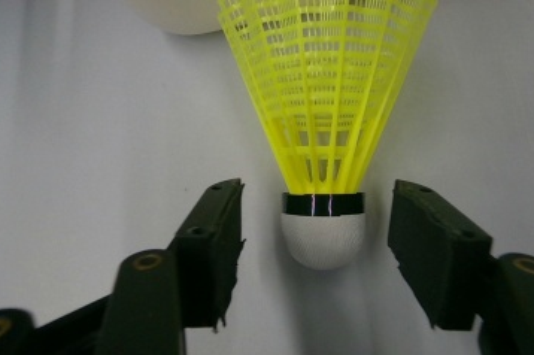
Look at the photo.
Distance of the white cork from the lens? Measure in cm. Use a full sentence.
In camera coordinates, the white cork has a depth of 9.3 centimetres.
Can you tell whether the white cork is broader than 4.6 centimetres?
no
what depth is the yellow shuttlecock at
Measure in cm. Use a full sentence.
Relative to the camera, the yellow shuttlecock sits at a depth of 8.9 centimetres.
